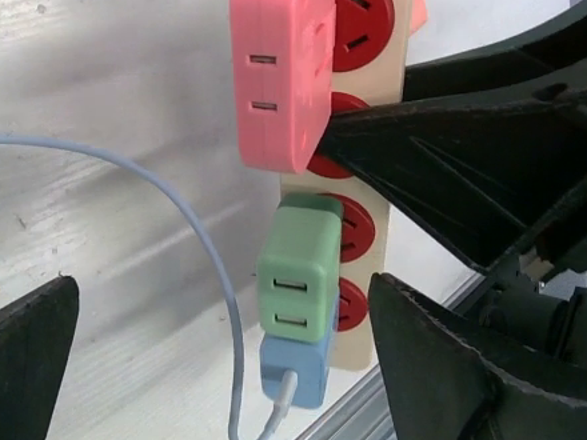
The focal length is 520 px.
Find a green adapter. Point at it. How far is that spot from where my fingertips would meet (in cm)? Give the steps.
Where the fingertips would meet: at (224, 281), depth: about 14.8 cm
Green adapter: at (299, 258), depth: about 18.5 cm
Forward = object depth - fingertip depth = 18.5 - 14.8 = 3.7 cm
Right of the fingertips: about 2.5 cm
Down from the fingertips: about -0.2 cm
Distance = sqrt(forward^2 + right^2 + down^2) = sqrt(3.7^2 + 2.5^2 + (-0.2)^2) = 4.5 cm
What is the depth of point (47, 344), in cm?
12.3
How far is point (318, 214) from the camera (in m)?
0.20
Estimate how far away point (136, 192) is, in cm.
24.8
